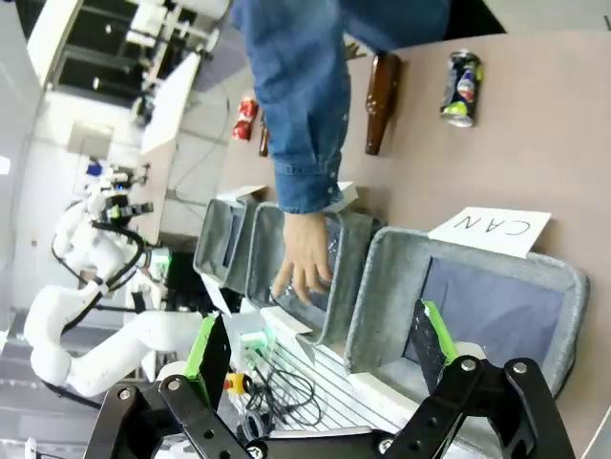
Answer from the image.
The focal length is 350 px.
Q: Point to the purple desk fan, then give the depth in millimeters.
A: I'd need a view that shows the purple desk fan, and this one doesn't.
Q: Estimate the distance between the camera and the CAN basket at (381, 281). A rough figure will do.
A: 493 mm or so.
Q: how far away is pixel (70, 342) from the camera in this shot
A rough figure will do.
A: Somewhere near 4230 mm.
